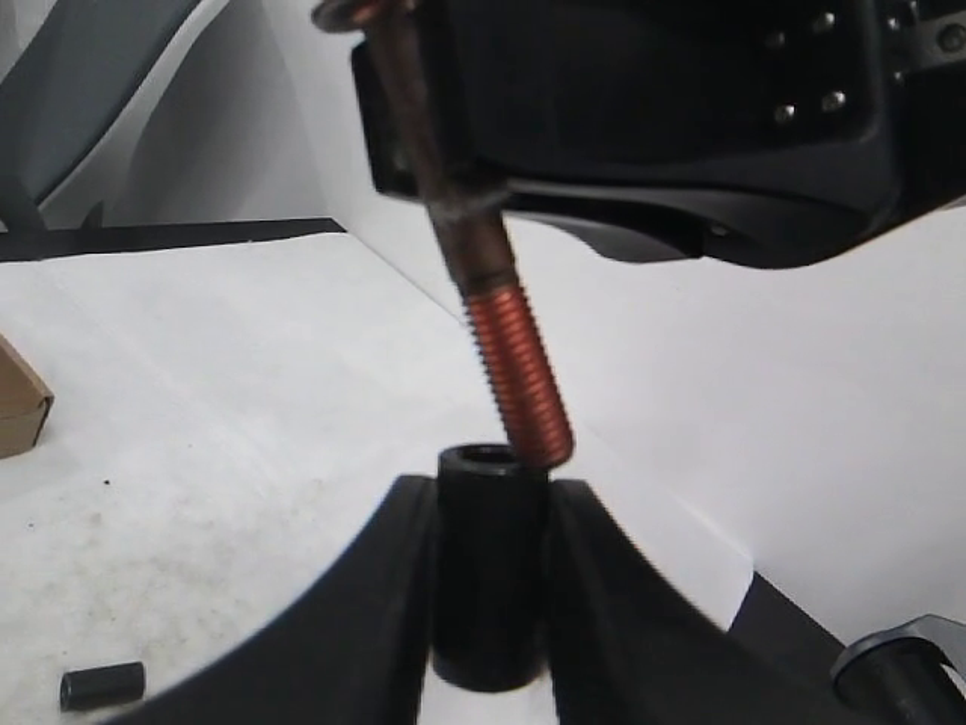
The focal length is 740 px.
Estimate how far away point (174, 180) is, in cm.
107.5
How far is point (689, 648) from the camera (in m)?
0.07
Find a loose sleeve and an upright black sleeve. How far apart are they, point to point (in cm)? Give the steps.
Loose sleeve: pixel (104, 684), depth ≈ 34.9 cm
Upright black sleeve: pixel (489, 580), depth ≈ 10.5 cm
Offset in the image plane ≈ 21.9 cm
Depth offset = 34.9 − 10.5 = 24.4 cm
Straight-line distance = √(offset in the image plane² + depth offset²) = √(21.9² + 24.4²) = 32.8 cm
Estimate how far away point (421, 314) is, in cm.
84.4
